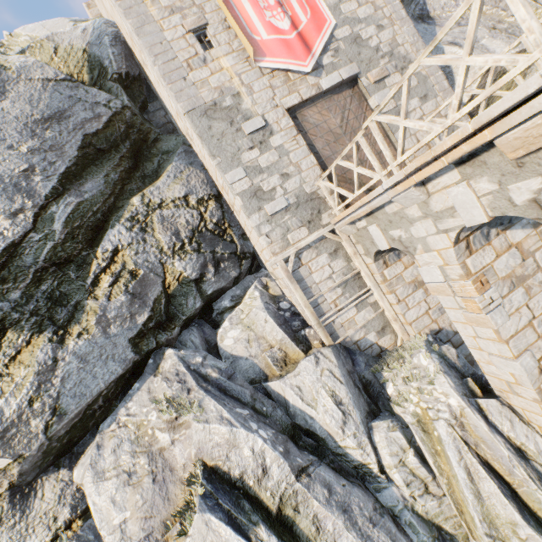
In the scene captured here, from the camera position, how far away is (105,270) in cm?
799

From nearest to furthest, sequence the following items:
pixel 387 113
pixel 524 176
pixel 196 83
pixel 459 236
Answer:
pixel 524 176
pixel 459 236
pixel 196 83
pixel 387 113

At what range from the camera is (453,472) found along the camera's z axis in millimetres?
6094

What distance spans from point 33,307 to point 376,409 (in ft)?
32.1

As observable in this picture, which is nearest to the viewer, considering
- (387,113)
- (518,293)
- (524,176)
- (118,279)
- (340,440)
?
(524,176)

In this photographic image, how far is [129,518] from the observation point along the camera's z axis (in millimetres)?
6059

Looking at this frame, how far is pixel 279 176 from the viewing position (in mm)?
8789

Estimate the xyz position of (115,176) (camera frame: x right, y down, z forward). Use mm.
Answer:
(-5354, -3253, 9336)

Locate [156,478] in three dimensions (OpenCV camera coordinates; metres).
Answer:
(-2.74, 4.97, 6.47)

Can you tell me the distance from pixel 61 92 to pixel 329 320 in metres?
11.4

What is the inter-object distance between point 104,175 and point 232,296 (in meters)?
5.91

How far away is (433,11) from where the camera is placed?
1194cm

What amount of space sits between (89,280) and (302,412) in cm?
708

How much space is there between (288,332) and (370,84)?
29.7ft

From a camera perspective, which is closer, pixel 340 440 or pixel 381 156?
pixel 340 440

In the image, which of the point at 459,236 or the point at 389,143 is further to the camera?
the point at 389,143

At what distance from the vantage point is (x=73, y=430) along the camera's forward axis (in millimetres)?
7262

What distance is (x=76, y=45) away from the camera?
1024cm

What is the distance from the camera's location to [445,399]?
21.8 ft

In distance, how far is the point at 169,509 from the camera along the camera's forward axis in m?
6.16

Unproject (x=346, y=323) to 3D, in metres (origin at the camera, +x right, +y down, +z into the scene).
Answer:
(2.45, 1.71, 8.74)

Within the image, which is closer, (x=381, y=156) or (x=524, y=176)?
(x=524, y=176)

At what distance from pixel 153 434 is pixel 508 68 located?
12384 millimetres
